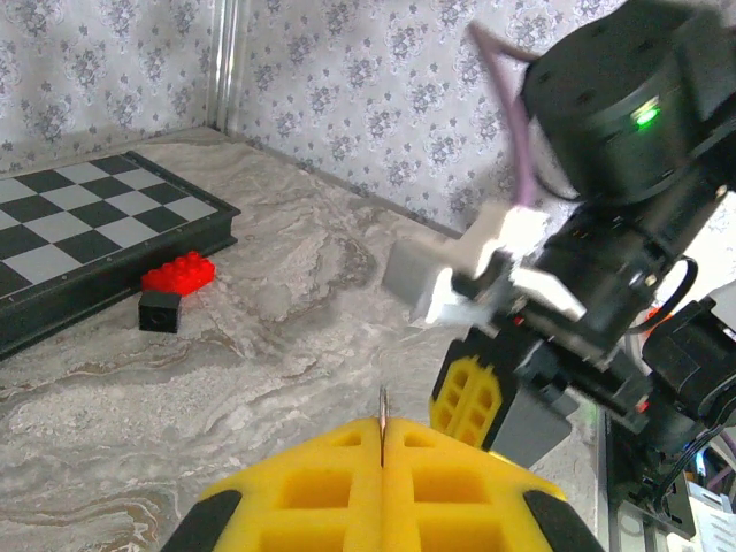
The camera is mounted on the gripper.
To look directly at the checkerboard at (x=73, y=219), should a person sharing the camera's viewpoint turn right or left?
Left.

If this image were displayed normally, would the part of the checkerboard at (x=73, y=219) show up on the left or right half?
Left.

